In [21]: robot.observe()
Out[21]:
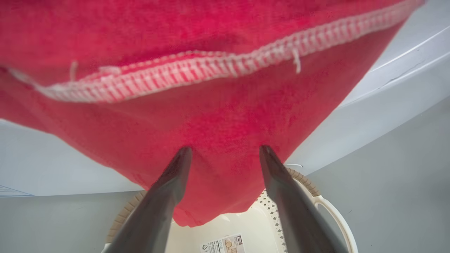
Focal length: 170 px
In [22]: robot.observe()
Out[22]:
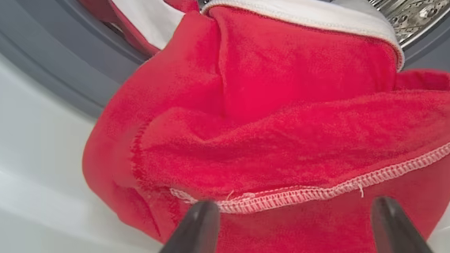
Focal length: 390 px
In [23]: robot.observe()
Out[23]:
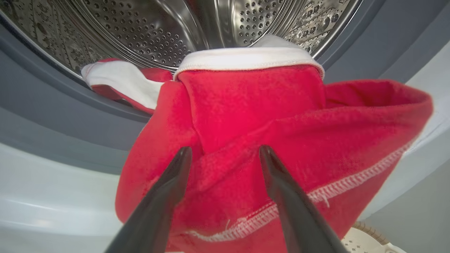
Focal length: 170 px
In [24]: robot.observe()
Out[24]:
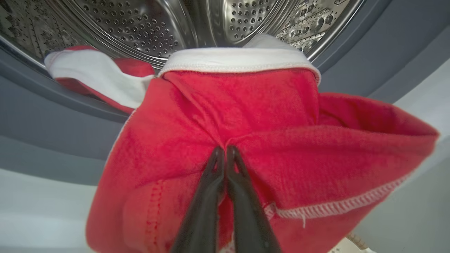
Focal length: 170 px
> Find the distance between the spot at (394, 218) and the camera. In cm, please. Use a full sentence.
The camera's distance to the spot at (394, 218) comes out to 40.3 cm.
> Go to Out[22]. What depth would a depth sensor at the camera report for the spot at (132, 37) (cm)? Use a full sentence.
The spot at (132, 37) sits 25.7 cm from the camera.
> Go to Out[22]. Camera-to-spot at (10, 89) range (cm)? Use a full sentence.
The camera's distance to the spot at (10, 89) comes out to 21.6 cm.
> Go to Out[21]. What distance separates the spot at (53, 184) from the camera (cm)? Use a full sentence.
The camera is separated from the spot at (53, 184) by 22.6 cm.
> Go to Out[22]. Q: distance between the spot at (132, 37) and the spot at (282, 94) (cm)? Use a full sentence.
A string stretched from the spot at (132, 37) to the spot at (282, 94) would measure 11.8 cm.
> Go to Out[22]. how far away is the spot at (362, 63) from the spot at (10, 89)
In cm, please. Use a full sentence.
The segment joining the spot at (10, 89) and the spot at (362, 63) has a length of 18.2 cm.
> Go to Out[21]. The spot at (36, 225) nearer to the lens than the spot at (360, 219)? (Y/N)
Y.
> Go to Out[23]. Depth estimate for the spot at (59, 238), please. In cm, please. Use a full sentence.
The picture puts the spot at (59, 238) at a depth of 15.4 cm.
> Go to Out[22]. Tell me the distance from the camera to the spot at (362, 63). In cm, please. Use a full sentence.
From where the picture was taken, the spot at (362, 63) is about 19.9 cm away.
